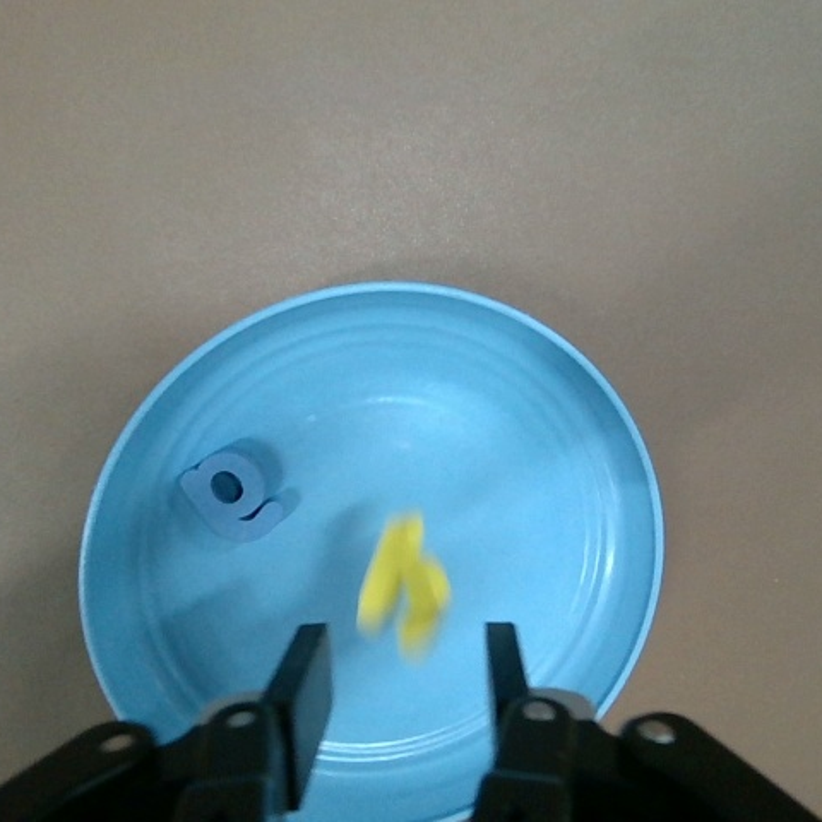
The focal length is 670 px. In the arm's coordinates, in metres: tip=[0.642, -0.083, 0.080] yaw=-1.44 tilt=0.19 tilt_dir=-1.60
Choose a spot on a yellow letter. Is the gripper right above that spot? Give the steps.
Yellow letter: pixel (413, 588)
Going straight down, the gripper lands at: (378, 548)
Error right in the picture ≈ 0.012 m
Error up in the picture ≈ -0.015 m
Picture right, in the arm's axes = (cos(yaw), sin(yaw)) = (cos(-1.44), sin(-1.44)) = (0.130, -0.991)
Picture up, in the arm's axes = (-sin(yaw), cos(yaw)) = (0.991, 0.130)
Move = error right · picture right + error up · picture up = 0.012 · (0.130, -0.991) + (-0.015) · (0.991, 0.130) = (-0.013, -0.014) m
Target = tip + move = (0.642, -0.083) + (-0.013, -0.014) = (0.629, -0.097) m
Length of the move = √((-0.013)² + (-0.014)²) = 0.019 m
Lined up (within 0.02 m)? 0.019 < 0.02, so yes
